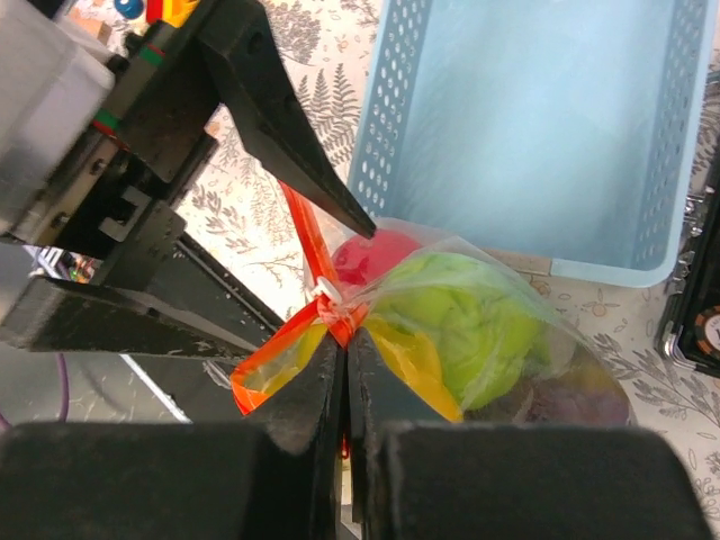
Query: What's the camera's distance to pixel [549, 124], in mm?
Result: 393 millimeters.
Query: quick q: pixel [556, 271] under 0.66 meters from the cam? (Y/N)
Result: Y.
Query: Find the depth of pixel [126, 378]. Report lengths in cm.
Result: 50.0 centimeters.
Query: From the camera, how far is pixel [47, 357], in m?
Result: 0.544 meters.
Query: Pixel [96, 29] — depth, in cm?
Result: 57.1 centimeters.
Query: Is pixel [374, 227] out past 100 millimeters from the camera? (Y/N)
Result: Y.
